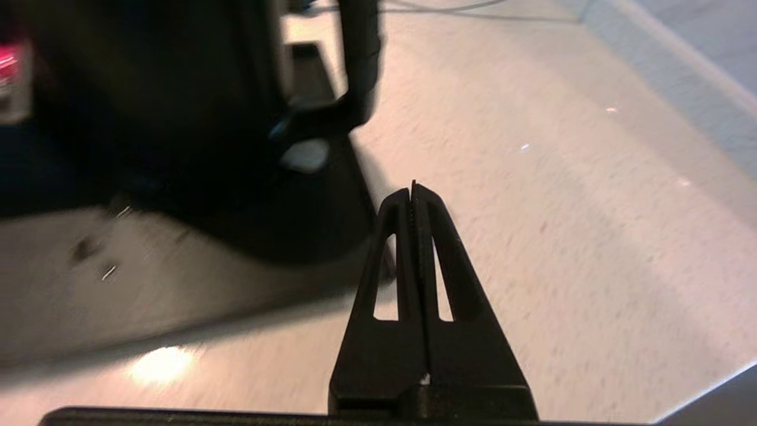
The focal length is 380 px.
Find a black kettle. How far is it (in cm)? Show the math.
Pixel: (172, 111)
Endpoints: (34, 105), (372, 105)
Size in the image = 372 - 34 = 338 px
Actual size ≈ 18.4 cm
Depth = focal length × actual size / size in the image = 380 × 18.4 / 338 = 20.7 cm
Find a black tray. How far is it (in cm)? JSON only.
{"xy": [140, 276], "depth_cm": 21.6}
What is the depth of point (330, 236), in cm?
25.0
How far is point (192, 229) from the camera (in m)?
0.235
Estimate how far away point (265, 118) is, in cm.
21.8
